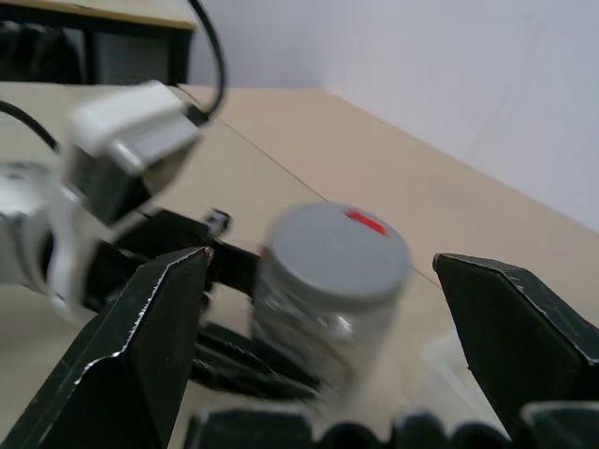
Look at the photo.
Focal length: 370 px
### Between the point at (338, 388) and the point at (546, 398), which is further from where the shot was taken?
the point at (338, 388)

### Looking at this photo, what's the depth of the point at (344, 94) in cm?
84.3 cm

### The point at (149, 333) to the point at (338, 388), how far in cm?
9.3 cm

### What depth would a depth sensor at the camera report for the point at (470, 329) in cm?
8.6 cm

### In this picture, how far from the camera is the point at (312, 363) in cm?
13.1 cm

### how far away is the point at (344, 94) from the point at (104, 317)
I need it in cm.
85.2 cm

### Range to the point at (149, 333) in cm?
6.4 cm

